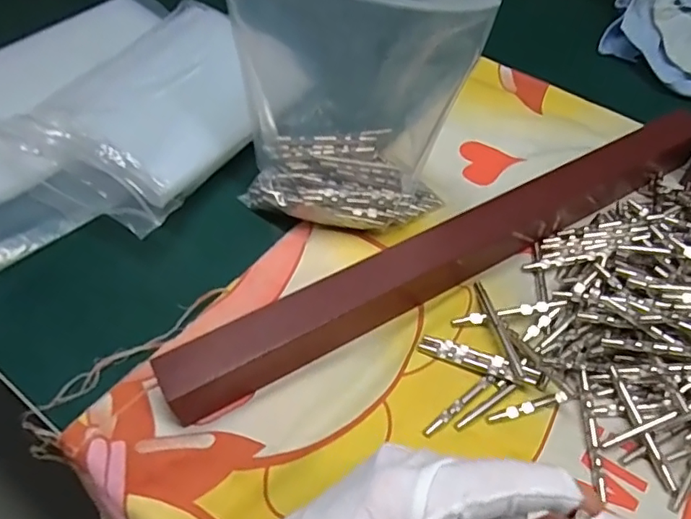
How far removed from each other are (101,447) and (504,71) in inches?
15.75

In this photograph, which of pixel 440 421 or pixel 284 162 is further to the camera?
pixel 284 162

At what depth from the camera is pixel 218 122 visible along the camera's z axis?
40.3cm

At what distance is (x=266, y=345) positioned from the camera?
11.52 inches

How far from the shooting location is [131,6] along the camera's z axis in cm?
51.0

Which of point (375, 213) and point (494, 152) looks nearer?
point (375, 213)

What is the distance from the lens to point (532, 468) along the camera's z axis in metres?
0.19

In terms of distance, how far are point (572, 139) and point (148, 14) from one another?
387 mm

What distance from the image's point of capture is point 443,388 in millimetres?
317

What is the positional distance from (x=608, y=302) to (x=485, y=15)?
175 millimetres

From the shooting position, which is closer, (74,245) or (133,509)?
(133,509)

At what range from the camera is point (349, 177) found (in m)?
0.37

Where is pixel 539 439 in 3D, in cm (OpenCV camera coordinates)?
(10.5, 9.7, 29.7)

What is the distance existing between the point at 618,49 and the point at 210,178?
376 mm

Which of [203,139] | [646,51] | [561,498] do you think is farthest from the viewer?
[646,51]

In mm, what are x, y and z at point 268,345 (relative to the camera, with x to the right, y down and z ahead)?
(-39, 44, 293)

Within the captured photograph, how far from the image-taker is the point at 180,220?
381mm

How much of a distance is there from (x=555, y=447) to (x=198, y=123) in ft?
1.02

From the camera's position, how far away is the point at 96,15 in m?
0.50

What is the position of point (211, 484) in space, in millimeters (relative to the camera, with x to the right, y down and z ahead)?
(-66, 112, 285)

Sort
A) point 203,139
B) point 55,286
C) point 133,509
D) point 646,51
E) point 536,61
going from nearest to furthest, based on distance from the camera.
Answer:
point 133,509 < point 55,286 < point 203,139 < point 646,51 < point 536,61

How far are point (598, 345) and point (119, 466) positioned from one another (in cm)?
26.2

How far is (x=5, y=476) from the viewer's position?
4.522 ft
